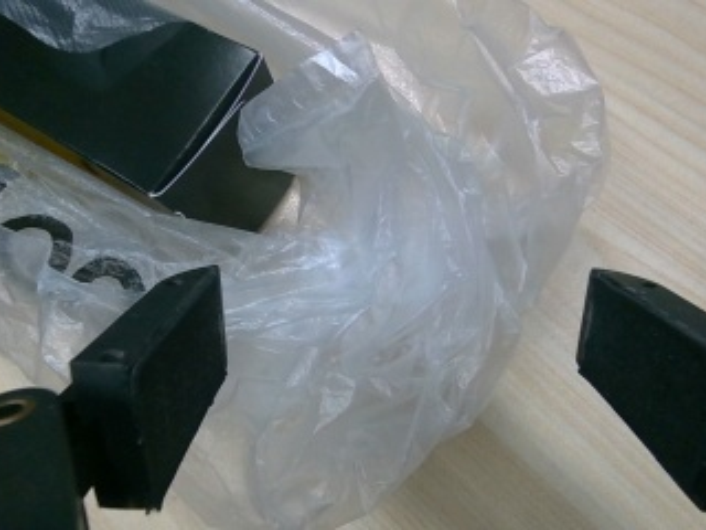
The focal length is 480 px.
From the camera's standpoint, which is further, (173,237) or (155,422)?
(173,237)

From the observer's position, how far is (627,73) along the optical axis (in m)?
0.174

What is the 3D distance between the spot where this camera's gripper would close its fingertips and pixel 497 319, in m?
0.054

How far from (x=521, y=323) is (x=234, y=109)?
111 millimetres

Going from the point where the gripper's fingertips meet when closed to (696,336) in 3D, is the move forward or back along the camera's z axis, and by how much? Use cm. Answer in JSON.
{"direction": "back", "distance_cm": 4.5}

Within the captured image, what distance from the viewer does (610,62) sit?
17.5 cm

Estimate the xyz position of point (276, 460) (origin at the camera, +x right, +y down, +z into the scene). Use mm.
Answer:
(-23, 59, 145)

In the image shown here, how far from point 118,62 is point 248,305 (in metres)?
0.084

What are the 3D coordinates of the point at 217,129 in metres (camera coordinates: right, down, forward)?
(-0.039, -0.039, 0.139)

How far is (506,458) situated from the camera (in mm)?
144

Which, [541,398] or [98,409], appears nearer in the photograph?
[98,409]

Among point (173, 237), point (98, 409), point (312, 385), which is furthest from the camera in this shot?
point (173, 237)

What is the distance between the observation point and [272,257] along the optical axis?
6.32 inches

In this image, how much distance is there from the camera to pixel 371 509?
14.5cm

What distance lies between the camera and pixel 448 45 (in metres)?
0.184

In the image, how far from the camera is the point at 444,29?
187 mm

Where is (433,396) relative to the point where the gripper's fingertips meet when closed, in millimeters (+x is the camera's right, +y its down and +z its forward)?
(14, 34, 34)

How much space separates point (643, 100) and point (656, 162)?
2.5 cm

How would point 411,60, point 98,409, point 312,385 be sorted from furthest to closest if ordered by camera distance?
1. point 411,60
2. point 312,385
3. point 98,409

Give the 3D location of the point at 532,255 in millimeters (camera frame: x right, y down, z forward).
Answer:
(60, -3, 159)

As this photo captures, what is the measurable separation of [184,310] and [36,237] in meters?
0.118

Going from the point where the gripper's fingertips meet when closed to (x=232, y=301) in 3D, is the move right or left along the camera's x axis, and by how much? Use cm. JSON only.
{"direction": "left", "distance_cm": 4.9}

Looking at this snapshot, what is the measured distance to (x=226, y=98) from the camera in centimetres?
13.9

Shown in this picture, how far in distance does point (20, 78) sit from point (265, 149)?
0.078m

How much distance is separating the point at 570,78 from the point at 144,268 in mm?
165

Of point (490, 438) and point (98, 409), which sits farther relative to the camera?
point (490, 438)

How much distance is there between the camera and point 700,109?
0.166 metres
